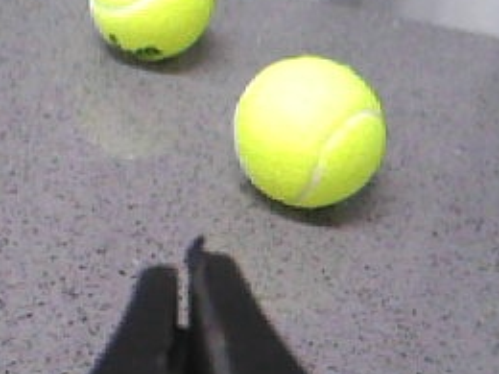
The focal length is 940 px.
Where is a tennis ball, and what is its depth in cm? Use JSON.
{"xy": [308, 117], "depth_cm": 39.8}
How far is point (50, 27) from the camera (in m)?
0.54
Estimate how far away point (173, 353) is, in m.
0.09
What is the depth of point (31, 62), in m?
0.50
